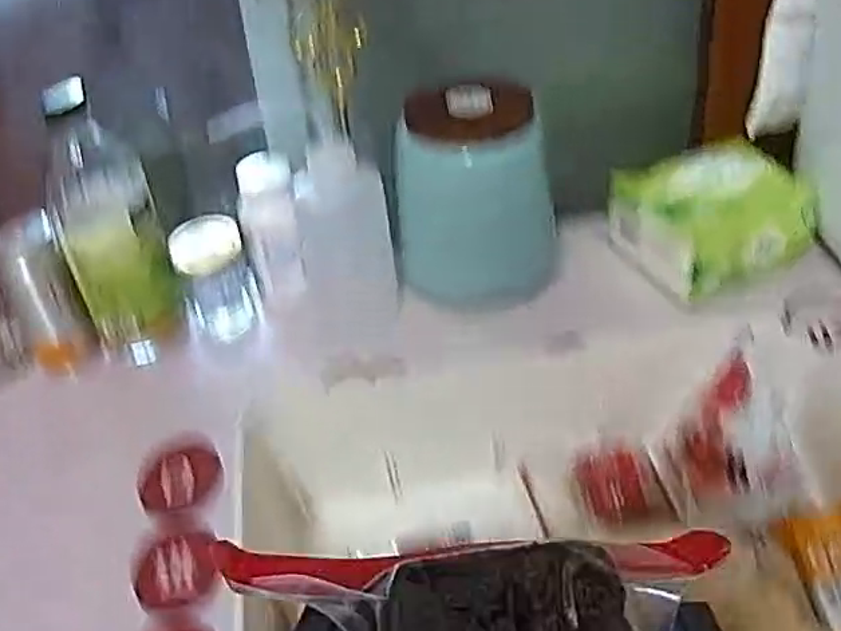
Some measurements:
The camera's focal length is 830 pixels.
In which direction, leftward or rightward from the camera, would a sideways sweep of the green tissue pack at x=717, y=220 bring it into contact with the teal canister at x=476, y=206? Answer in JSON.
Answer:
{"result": "leftward"}
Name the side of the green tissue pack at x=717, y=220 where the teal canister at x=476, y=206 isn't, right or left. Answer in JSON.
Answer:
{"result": "right"}
